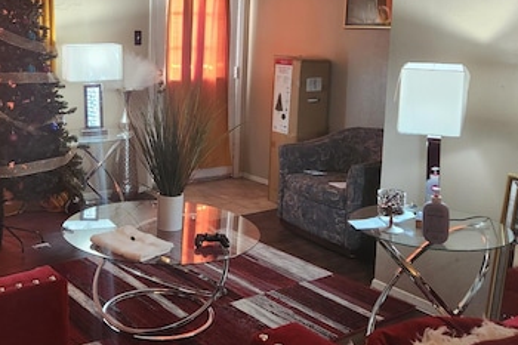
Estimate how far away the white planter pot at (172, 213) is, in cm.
273.0
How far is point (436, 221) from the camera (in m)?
2.492
